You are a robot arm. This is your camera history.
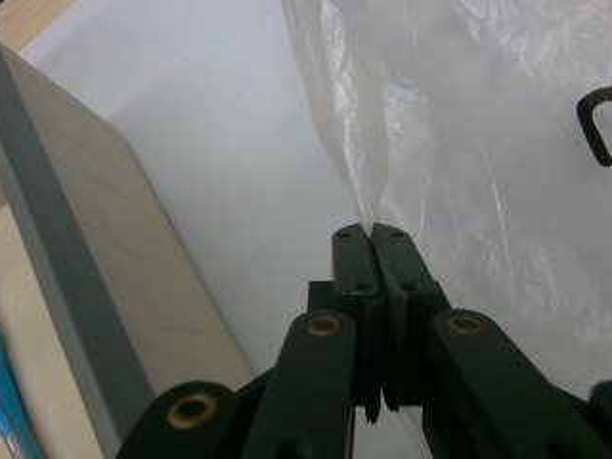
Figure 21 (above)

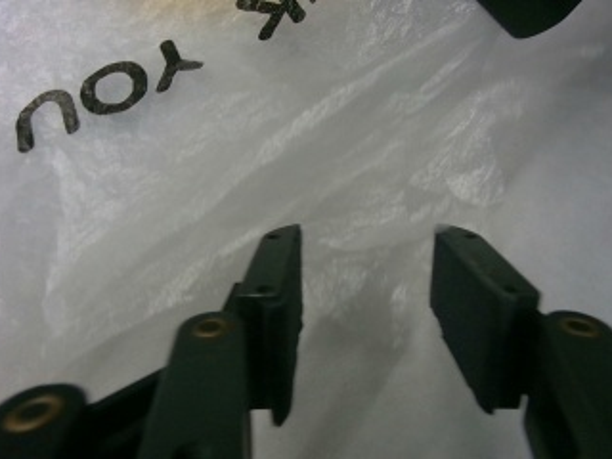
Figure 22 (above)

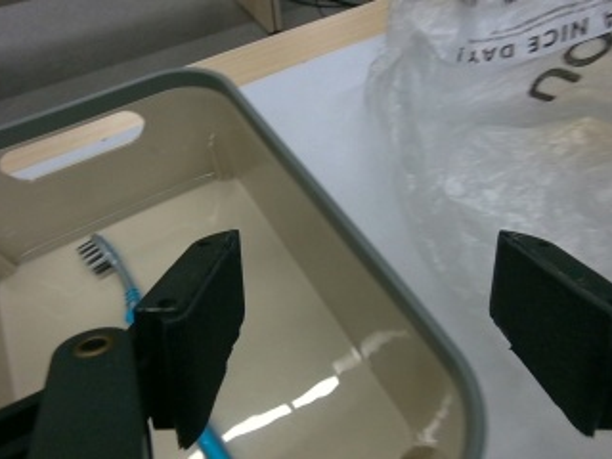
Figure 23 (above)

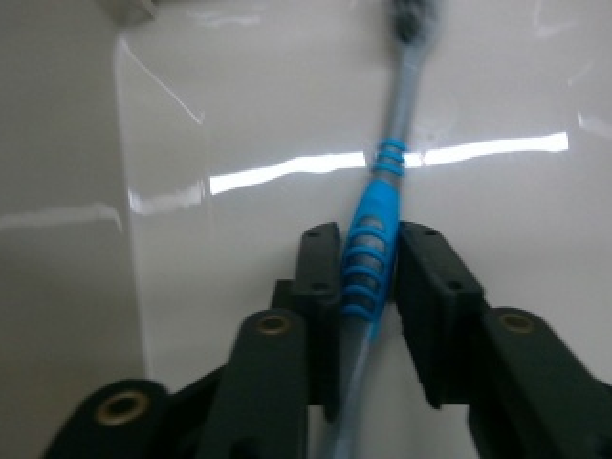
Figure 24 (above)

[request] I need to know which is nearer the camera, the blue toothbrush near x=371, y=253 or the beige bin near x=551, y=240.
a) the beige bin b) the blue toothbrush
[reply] b
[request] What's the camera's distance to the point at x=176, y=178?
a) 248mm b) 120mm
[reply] b
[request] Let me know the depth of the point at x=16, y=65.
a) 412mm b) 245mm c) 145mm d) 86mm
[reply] d
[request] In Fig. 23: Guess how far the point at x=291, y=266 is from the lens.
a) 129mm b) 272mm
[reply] b
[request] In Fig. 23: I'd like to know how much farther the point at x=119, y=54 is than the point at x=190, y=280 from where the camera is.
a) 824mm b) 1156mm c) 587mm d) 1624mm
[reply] d
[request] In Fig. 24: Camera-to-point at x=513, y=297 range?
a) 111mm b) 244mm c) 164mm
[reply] a
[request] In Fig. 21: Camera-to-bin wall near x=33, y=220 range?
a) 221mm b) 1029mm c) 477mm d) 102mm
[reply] d
